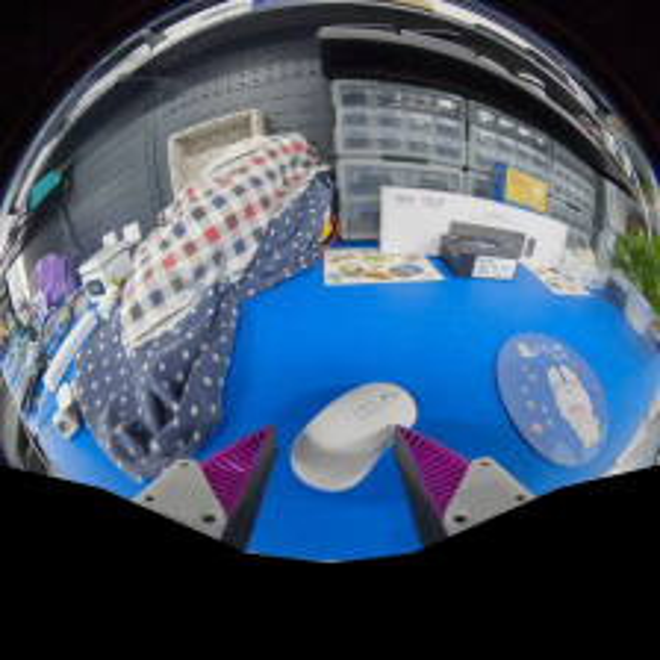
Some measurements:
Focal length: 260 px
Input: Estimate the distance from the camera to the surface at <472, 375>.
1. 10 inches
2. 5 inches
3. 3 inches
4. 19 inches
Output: 1.
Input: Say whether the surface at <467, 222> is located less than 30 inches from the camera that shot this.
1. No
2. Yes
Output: 2.
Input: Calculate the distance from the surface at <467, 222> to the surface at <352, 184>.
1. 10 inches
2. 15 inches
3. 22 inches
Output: 1.
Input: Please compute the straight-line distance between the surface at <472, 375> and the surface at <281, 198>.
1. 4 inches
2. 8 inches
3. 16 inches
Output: 3.
